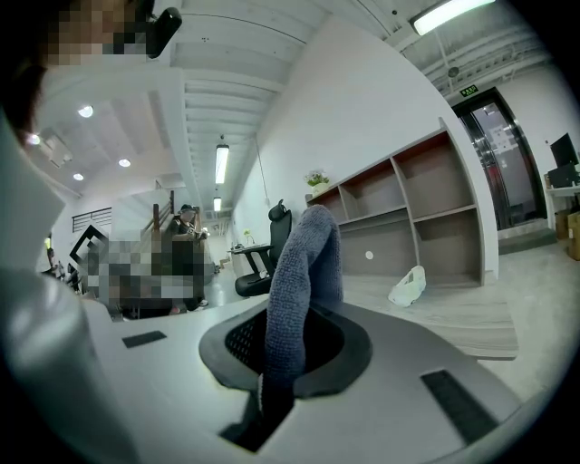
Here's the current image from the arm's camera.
Q1. What's the distance between the surface at [404, 250] and the surface at [248, 109]?
[A] 108 cm
[B] 233 cm
A1. B

Q2. Which is nearest the camera out of the surface at [404, 250] and the surface at [315, 168]?
[A] the surface at [404, 250]
[B] the surface at [315, 168]
A2. A

Q3. How far is it from the surface at [293, 119] over to the surface at [410, 295]?
[A] 155 cm
[B] 225 cm
[C] 326 cm
A3. A

Q4. how far between the surface at [407, 214] and the surface at [315, 168]
[A] 71 cm
[B] 47 cm
A4. A

Q5. what is distance of the surface at [293, 119] to the camera
[A] 67 cm
[B] 112 cm
[C] 190 cm
A5. B

Q6. Looking at this photo, is the surface at [410, 295] farther from the camera than the surface at [362, 280]?
[A] Yes
[B] No
A6. B

Q7. Report the depth value at the surface at [407, 214].
[A] 25 cm
[B] 52 cm
[C] 12 cm
A7. B

